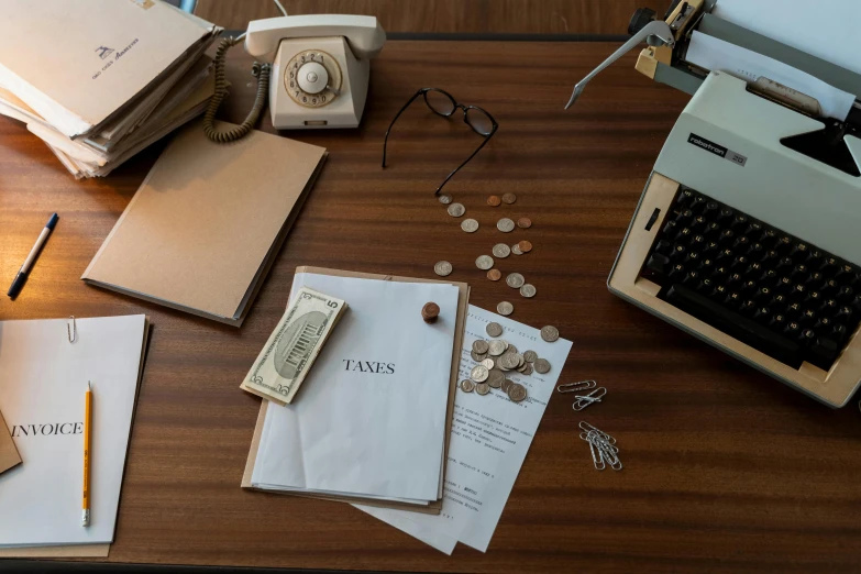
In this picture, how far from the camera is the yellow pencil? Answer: ~4.1 feet
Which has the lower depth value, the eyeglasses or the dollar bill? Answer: the dollar bill
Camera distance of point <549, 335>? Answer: ~4.3 feet
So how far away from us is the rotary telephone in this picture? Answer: ~4.7 feet
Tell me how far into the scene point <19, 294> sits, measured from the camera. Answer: ~4.5 feet
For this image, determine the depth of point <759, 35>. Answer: ~4.1 feet
